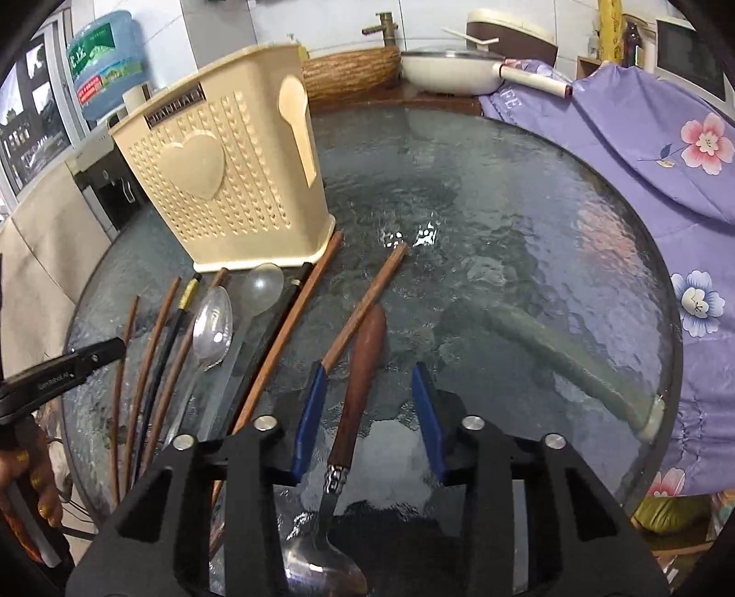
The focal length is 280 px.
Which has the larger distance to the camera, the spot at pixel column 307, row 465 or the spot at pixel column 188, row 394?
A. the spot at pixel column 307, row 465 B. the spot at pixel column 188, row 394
B

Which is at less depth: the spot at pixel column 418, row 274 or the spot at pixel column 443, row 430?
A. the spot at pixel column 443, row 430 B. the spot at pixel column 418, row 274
A

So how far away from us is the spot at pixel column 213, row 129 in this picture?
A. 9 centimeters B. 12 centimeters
B

